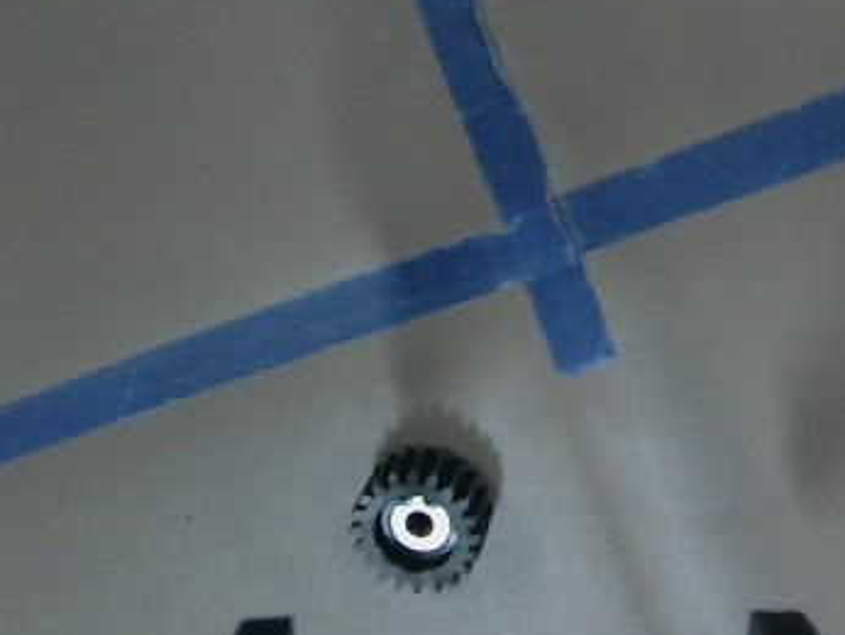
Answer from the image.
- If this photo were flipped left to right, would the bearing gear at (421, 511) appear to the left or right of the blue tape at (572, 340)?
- Right.
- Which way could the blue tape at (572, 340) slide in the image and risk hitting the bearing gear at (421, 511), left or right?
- Left.
